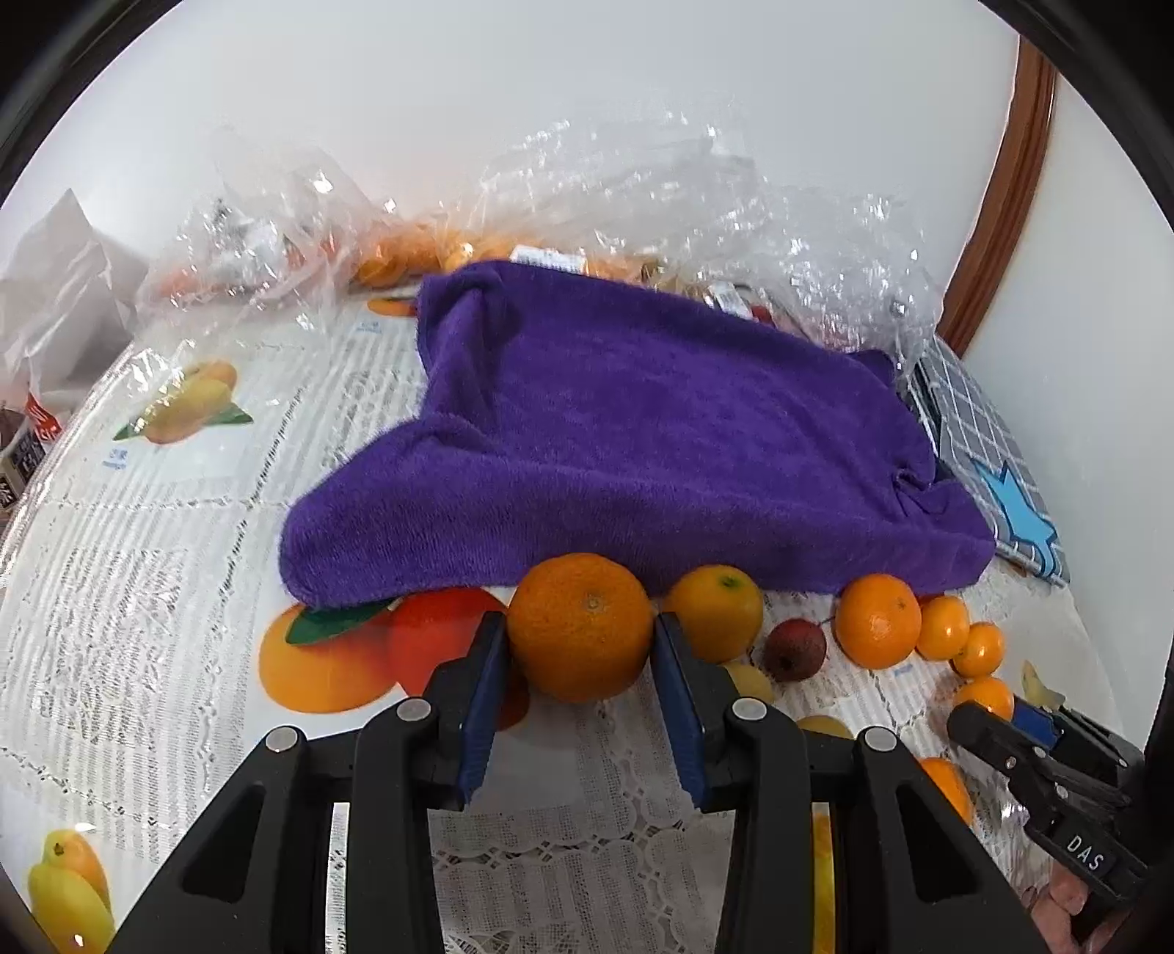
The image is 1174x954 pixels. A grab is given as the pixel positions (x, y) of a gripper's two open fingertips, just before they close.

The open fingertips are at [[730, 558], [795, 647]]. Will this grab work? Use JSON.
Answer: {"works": false, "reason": "finger_hits_object"}

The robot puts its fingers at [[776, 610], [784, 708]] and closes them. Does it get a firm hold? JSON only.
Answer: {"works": true}

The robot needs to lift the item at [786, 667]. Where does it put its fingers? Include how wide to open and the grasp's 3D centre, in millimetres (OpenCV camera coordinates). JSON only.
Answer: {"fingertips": [[753, 611], [819, 704]], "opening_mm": 45, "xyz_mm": [77, 55, 149]}

